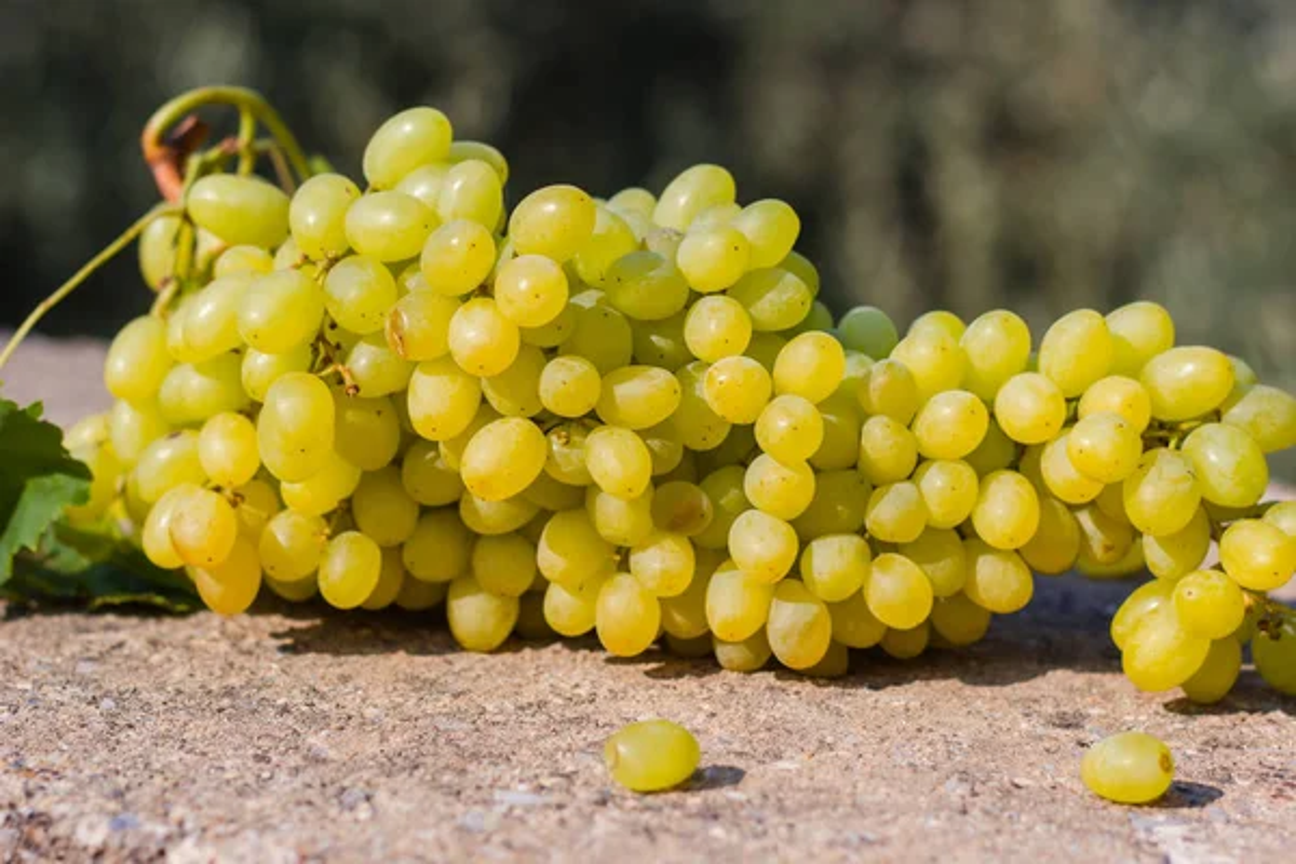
Of the green grape @ 297,426 and the grape stem @ 249,122, which sits deeper in the scene? Answer: My answer is the grape stem.
Looking at this photo, what's the depth of the spot at pixel 480,614? Answer: 418mm, roughly.
Checking: how far is the spot at pixel 171,370 from my camera right now? Answer: Roughly 426mm.
Looking at this photo, what's the depth of the spot at pixel 1206,525? Answer: About 393mm from the camera.
How far off is the spot at pixel 729,467 from whoever took this picture? Answer: Its depth is about 401mm.
